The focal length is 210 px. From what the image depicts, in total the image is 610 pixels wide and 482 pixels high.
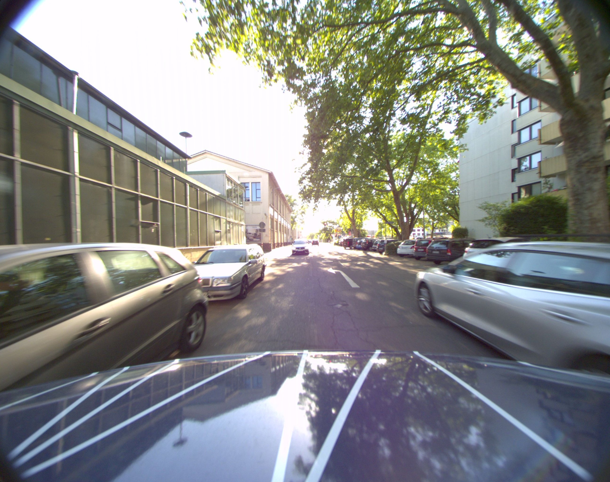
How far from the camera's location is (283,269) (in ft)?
40.6

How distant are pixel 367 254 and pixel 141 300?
20.8 metres

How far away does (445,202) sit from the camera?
46315mm

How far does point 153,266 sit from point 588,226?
10506 mm

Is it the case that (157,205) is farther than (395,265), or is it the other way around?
(395,265)

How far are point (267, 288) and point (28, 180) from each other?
612 cm

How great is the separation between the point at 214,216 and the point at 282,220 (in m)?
32.9

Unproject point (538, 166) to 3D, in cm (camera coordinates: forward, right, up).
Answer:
(1797, 1950, 645)

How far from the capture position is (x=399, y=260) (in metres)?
15.2

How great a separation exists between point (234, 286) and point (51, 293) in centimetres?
360

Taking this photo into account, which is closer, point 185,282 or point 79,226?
point 185,282

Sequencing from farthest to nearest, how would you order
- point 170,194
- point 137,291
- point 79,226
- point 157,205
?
point 170,194
point 157,205
point 79,226
point 137,291

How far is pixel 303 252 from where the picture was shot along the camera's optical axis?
22116 mm

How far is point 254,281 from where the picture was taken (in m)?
7.15

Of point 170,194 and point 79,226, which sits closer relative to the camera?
point 79,226

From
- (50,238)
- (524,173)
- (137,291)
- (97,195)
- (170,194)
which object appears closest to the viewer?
(137,291)

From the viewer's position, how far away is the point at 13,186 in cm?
421

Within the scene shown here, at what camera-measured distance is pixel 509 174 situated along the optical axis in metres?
24.7

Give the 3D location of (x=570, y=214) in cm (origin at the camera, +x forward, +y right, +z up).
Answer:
(630, 778, 84)

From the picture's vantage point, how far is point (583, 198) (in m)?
6.08

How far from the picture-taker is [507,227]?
47.5ft

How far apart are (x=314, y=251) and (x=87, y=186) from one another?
963 inches

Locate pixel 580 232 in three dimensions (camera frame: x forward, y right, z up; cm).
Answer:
(623, 796, 32)
